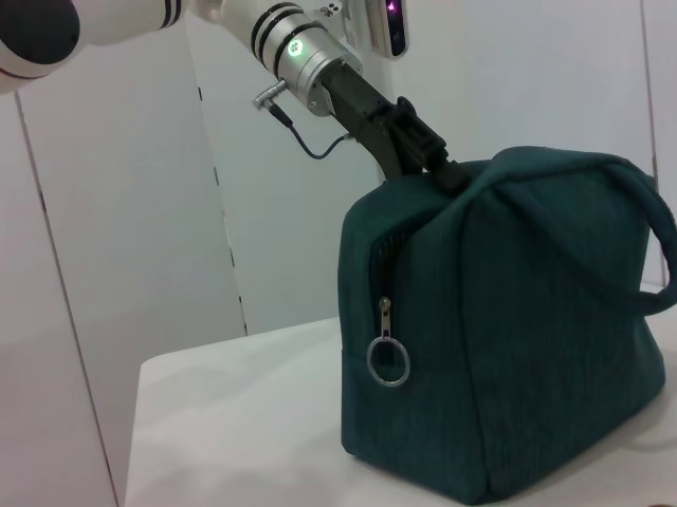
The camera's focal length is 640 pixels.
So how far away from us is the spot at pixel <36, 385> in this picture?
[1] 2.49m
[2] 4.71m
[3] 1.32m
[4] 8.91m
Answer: 3
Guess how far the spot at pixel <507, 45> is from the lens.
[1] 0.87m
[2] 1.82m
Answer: 1
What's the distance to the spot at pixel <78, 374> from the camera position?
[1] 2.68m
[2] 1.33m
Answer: 2
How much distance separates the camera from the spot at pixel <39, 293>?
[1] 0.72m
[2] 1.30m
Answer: 2
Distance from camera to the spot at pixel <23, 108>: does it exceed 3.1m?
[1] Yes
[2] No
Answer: 2
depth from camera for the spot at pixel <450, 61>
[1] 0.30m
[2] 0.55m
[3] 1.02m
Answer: 3
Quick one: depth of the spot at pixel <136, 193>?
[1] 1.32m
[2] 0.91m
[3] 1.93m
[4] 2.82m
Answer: 1
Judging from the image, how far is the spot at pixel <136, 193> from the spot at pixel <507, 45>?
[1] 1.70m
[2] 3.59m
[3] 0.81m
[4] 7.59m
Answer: 3
